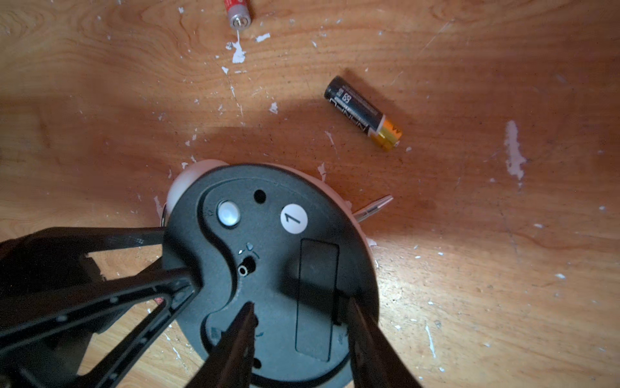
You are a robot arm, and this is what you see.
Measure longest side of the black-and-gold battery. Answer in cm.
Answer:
approximately 4.9 centimetres
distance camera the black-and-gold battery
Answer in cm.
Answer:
approximately 12.1 centimetres
